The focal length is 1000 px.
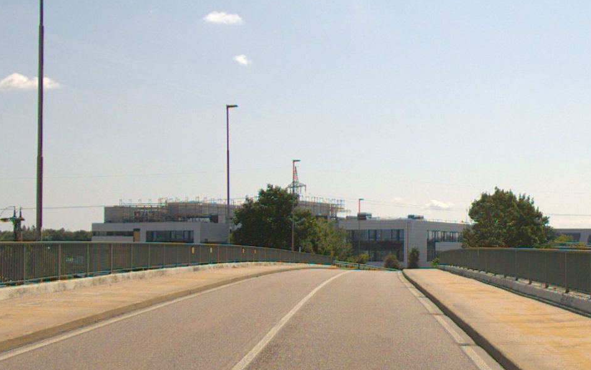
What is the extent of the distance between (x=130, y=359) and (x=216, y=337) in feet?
8.88

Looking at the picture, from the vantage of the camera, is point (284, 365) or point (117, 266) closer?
point (284, 365)

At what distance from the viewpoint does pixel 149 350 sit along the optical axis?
13.5 m

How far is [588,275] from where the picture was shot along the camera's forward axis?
64.3ft

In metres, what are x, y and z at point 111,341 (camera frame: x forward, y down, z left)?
(14.62, 2.12, 2.61)

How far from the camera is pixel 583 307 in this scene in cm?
1899

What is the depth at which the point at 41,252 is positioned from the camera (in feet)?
78.6

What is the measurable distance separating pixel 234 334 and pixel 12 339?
3332mm

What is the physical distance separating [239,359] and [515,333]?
442cm

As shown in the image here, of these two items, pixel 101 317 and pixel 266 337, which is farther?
pixel 101 317

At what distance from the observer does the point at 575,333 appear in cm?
1422

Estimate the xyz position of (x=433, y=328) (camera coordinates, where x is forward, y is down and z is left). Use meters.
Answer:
(16.97, 2.34, -2.35)

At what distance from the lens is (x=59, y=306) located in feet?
62.9

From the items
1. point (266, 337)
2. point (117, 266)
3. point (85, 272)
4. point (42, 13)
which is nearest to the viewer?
point (266, 337)

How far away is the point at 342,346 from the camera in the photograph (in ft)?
45.7

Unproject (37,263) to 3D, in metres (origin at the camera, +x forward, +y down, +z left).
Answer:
(23.56, 1.73, 5.82)

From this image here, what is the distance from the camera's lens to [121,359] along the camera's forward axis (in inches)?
491

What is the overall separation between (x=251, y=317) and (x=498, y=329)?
5.65 m

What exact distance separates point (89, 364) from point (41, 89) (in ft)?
45.7

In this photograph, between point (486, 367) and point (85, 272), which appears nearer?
point (486, 367)

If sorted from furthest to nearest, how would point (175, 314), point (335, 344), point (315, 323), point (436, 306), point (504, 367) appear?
1. point (436, 306)
2. point (175, 314)
3. point (315, 323)
4. point (335, 344)
5. point (504, 367)

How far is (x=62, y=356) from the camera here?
1284 cm

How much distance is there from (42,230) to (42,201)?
0.67m
